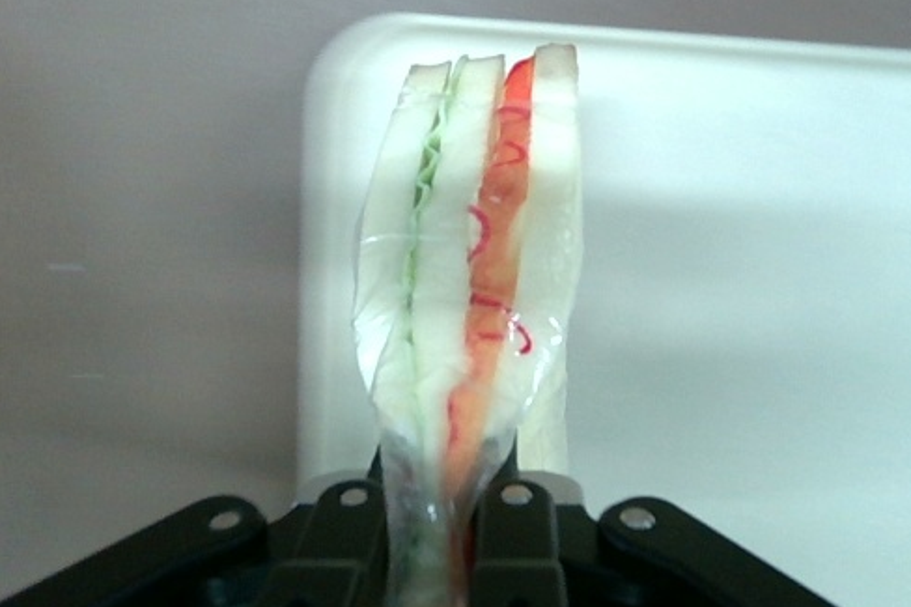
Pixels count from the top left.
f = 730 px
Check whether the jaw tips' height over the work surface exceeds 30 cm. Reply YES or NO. NO
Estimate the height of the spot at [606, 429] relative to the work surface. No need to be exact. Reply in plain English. Its height is 0 cm.
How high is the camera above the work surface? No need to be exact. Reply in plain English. The camera is at 27 cm.
